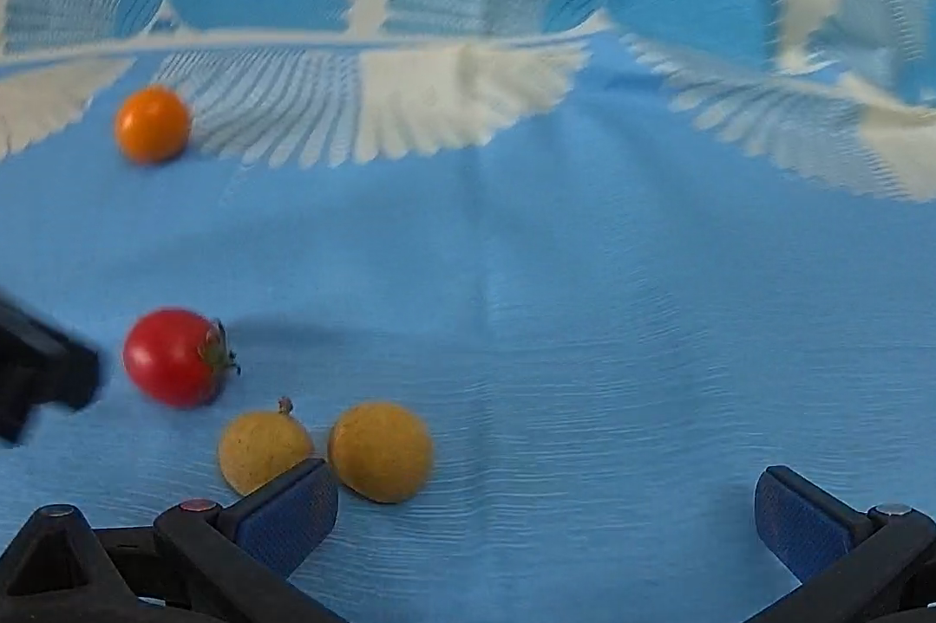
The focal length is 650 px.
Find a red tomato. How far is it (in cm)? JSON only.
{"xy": [175, 354], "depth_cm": 16.3}
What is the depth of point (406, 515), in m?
0.15
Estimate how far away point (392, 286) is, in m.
0.22
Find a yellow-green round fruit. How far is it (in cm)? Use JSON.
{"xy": [378, 444], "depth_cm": 15.5}
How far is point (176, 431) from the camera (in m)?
0.16
